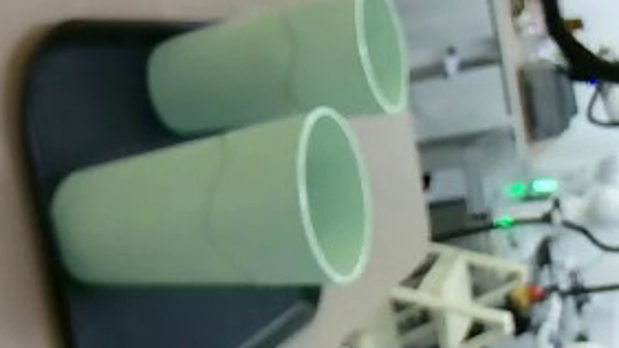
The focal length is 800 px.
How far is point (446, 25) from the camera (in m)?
2.645
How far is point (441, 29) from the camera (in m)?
2.655
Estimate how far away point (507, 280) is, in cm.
227.7
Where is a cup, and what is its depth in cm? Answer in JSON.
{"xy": [261, 205], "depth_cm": 36.5}
